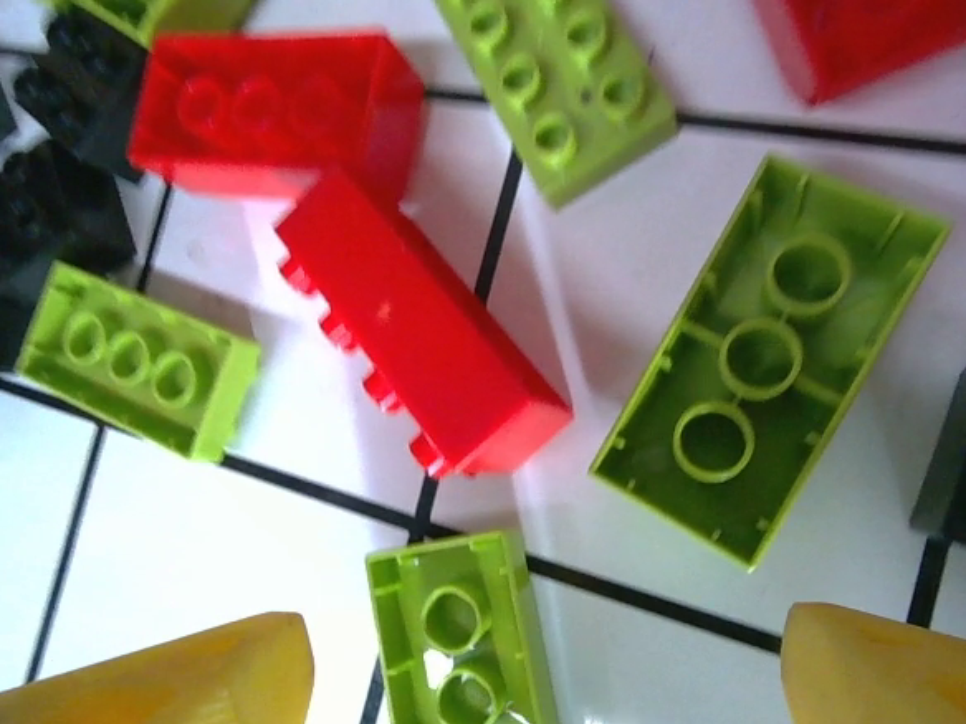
Input: A mislabeled point sits on the narrow lime brick seen at x=463, y=662 although it was supposed to mark the wider lime brick seen at x=769, y=381. Is the mistake an offset to the right or left?
Output: left
Input: Suppose wrapping paper unrolled sideways across the frame reached the red brick seen at x=414, y=323 first and the wider lime brick seen at x=769, y=381 second. Which edge, right or left, did it start at?
Output: left
Input: If someone viewed this photo upside down, would the narrow lime brick seen at x=463, y=662 look higher than the red brick seen at x=414, y=323 to them?
Output: yes
